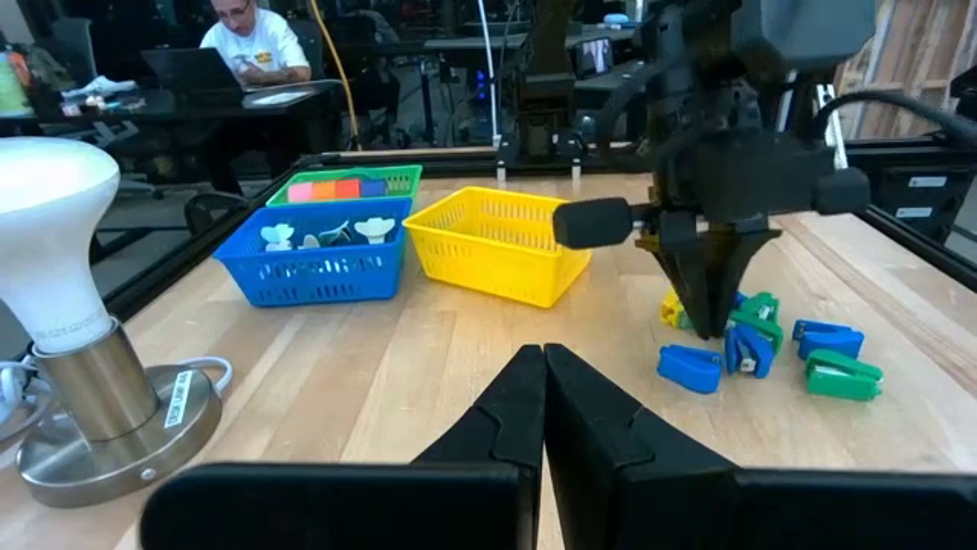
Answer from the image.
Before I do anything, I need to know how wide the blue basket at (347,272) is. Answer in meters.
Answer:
0.147
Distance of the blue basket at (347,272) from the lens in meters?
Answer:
0.409
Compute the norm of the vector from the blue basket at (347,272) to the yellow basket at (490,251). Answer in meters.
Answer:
0.120
